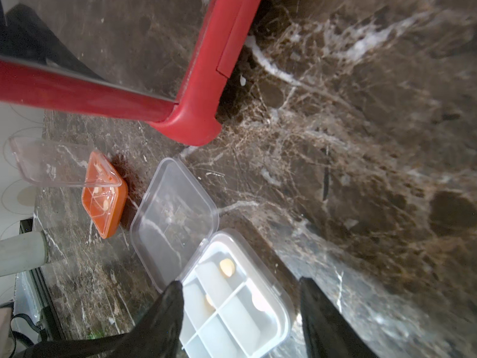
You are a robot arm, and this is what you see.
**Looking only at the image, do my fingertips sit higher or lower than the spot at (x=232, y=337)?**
Higher.

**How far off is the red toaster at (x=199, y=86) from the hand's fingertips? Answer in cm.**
9.6 centimetres.

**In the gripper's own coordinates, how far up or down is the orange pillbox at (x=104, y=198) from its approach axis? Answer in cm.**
Down: 2.8 centimetres.

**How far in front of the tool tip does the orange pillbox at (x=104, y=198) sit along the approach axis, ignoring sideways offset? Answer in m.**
0.115 metres.

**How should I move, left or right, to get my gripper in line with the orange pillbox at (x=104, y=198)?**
Left.

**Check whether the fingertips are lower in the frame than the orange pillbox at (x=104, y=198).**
Yes.

